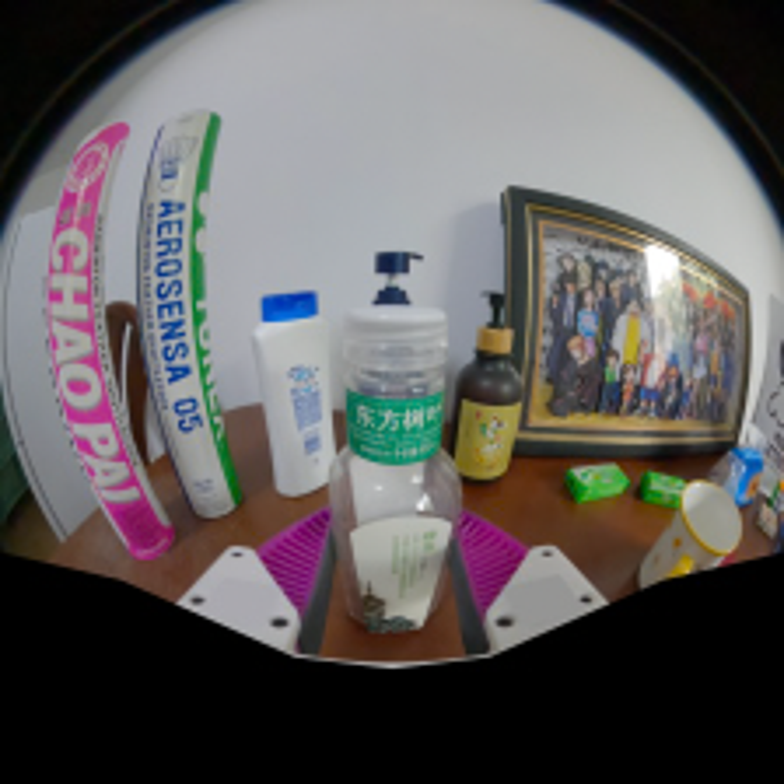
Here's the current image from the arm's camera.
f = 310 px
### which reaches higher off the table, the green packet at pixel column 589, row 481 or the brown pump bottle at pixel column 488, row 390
The brown pump bottle.

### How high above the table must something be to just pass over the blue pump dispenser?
23.4 centimetres.

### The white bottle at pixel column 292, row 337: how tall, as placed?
19.3 centimetres.

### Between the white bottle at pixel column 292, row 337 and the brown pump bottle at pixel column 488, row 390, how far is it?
18.2 centimetres.

